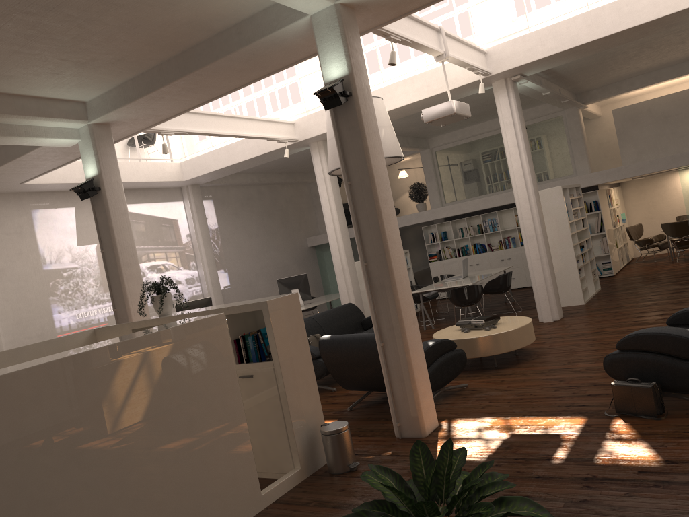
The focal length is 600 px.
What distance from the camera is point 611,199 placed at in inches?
730

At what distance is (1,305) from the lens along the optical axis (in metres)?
12.7

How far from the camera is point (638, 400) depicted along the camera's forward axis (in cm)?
608

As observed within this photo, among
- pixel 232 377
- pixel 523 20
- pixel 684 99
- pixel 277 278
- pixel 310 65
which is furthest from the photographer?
pixel 277 278

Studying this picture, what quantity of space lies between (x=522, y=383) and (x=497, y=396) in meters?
0.56

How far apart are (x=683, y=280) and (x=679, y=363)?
917 cm

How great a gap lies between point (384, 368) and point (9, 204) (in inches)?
409

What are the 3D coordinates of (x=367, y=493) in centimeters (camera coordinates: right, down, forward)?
(22, 219, 558)

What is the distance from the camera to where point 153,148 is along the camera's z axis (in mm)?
16793

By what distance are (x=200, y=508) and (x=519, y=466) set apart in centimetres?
287

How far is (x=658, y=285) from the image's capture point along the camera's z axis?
45.4ft

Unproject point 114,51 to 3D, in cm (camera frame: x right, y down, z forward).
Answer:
(-293, -263, 759)

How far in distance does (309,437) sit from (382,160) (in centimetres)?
322

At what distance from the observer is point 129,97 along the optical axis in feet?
28.6

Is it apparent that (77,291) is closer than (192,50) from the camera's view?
No

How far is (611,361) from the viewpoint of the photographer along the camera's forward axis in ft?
21.3

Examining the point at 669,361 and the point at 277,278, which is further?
the point at 277,278

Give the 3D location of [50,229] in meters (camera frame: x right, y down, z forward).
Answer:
(-6.86, -0.68, 13.91)

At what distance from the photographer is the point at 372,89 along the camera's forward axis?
14078mm

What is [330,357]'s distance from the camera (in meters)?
8.31

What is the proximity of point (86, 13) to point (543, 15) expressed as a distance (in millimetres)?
8892

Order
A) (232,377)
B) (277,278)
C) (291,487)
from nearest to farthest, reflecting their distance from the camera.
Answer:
1. (232,377)
2. (291,487)
3. (277,278)

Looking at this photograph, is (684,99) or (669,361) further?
(684,99)
